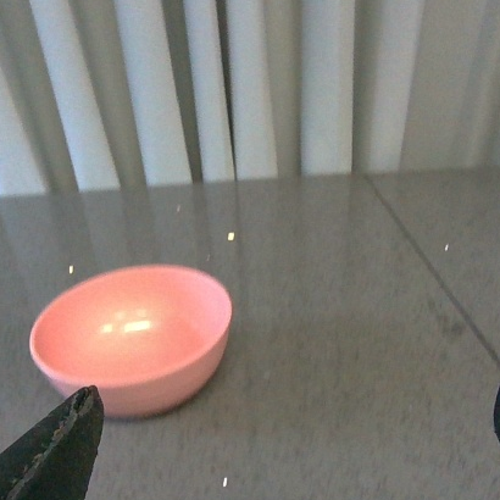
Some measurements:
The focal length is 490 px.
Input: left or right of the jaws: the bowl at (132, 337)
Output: left
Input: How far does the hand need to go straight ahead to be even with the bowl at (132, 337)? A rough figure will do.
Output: approximately 0.24 metres
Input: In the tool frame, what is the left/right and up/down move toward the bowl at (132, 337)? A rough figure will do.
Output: 0.10 metres to the left, 0.16 metres down
